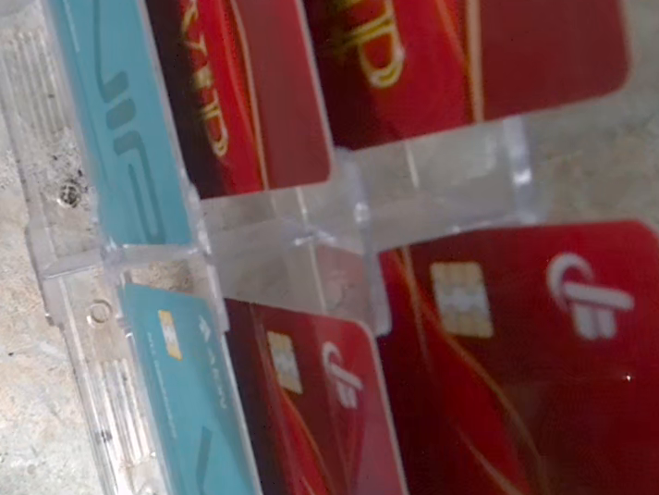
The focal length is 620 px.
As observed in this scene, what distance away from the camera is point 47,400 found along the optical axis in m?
0.188

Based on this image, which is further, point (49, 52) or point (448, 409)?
point (49, 52)

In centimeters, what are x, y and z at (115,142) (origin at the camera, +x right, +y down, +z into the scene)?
(-5.0, -2.3, 13.7)

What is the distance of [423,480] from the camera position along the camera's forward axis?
0.398ft

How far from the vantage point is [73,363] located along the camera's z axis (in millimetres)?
187

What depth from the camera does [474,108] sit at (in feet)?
0.315

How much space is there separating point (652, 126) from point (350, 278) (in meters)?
0.133

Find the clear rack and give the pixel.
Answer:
[279, 243]

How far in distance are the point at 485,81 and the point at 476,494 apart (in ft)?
0.205

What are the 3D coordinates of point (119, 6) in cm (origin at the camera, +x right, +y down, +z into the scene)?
(-4.2, -4.5, 11.7)

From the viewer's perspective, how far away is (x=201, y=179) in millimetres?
132

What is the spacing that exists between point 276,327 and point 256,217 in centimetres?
2.1

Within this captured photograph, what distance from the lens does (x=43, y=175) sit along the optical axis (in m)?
0.178

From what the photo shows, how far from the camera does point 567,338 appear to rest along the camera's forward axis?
0.316ft

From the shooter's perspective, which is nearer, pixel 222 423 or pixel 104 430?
pixel 222 423

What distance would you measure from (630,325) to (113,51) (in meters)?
0.100

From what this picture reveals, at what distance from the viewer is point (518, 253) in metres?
0.098

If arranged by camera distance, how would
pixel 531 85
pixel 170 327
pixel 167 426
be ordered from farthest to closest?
pixel 167 426, pixel 170 327, pixel 531 85
